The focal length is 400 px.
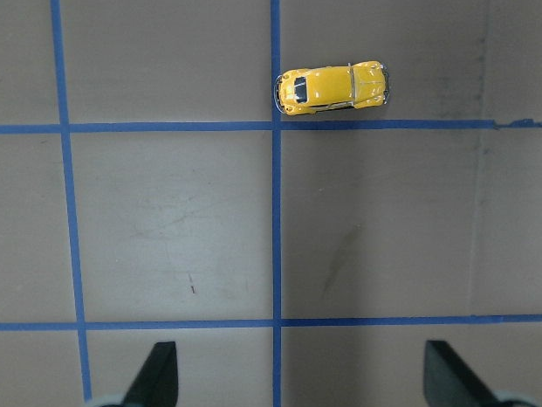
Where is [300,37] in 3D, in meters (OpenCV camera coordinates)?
(0.033, -0.185, 0.449)

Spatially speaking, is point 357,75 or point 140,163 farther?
point 140,163

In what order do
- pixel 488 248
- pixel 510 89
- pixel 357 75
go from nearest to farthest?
pixel 357 75 < pixel 510 89 < pixel 488 248

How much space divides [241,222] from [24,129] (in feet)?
0.886

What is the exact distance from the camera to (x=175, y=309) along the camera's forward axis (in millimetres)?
500

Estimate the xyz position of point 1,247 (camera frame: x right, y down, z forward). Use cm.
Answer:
(-32.3, 5.3, 48.4)

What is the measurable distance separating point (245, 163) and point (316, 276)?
0.531 ft

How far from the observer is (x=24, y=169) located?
18.48 inches

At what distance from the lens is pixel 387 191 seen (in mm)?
478

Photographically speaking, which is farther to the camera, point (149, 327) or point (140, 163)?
point (149, 327)

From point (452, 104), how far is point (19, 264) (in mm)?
546

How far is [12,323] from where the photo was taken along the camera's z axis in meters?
0.501

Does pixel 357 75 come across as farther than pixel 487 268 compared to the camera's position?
No

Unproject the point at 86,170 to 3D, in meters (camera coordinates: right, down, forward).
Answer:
(-0.214, -0.038, 0.471)

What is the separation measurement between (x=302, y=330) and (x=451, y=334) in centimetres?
18.9

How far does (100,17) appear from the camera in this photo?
1.455ft

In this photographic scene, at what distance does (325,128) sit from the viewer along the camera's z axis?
1.528 ft

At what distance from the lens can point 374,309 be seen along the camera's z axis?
1.648 feet

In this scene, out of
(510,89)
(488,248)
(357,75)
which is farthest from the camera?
(488,248)

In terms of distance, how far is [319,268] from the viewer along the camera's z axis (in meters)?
0.493

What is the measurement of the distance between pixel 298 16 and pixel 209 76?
4.72 inches

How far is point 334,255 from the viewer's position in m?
0.490

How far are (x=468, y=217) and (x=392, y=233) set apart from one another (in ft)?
0.305
